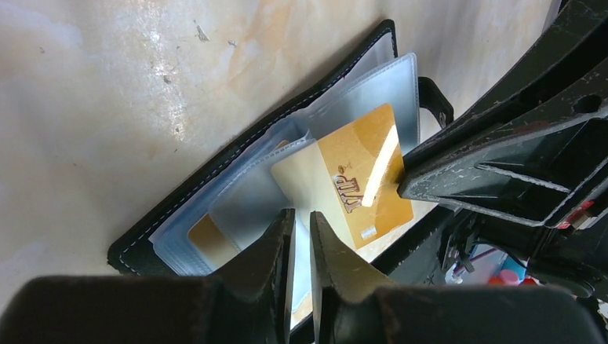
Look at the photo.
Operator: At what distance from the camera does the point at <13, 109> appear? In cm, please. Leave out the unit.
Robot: 7.9
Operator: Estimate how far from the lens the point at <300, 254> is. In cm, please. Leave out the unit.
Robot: 16.7
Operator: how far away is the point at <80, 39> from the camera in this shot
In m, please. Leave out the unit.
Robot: 0.084
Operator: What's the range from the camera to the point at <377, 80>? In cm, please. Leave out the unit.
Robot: 14.8
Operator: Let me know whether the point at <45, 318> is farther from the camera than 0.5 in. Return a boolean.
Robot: True
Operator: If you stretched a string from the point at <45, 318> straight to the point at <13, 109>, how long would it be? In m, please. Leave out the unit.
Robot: 0.073
